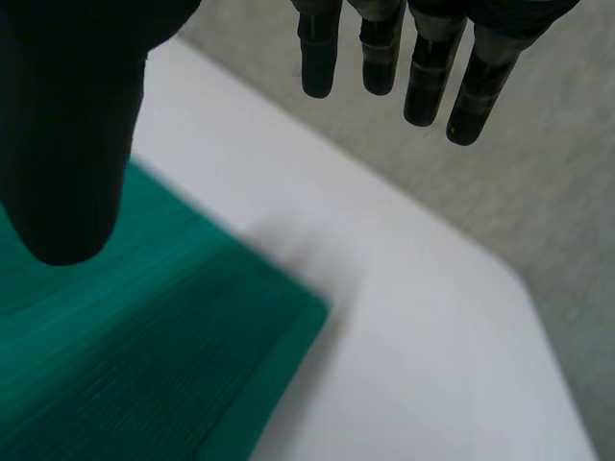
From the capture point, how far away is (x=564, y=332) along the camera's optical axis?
1.901 feet

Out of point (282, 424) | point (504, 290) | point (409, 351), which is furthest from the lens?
point (504, 290)

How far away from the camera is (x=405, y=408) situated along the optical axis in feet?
0.799

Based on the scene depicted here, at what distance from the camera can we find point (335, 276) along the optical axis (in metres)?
0.317

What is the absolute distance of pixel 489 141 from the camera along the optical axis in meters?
0.514

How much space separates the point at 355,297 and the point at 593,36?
0.429 metres

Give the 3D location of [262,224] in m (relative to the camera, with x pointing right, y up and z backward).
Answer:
(-0.035, 0.003, -0.321)

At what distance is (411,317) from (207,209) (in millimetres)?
195

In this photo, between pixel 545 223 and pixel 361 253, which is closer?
pixel 361 253

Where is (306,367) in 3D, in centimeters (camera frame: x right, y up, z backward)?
(0.1, -8.5, -22.9)

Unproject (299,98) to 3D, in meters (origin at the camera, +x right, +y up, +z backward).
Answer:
(-0.007, 0.195, -0.571)

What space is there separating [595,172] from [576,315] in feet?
0.721

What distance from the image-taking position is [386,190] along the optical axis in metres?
0.544

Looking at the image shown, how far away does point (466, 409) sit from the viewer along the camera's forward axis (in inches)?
10.94

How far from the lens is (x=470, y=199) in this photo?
550 mm

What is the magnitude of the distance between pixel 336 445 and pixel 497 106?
468 millimetres

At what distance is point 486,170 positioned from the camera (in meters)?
0.528

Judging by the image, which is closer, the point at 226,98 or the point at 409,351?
the point at 409,351

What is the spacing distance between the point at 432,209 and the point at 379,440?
414mm

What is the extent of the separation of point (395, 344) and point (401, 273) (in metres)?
0.104

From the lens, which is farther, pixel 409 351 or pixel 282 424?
pixel 409 351

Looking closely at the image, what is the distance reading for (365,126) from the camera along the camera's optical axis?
557 mm

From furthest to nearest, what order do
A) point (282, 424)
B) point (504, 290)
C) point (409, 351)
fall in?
point (504, 290) → point (409, 351) → point (282, 424)
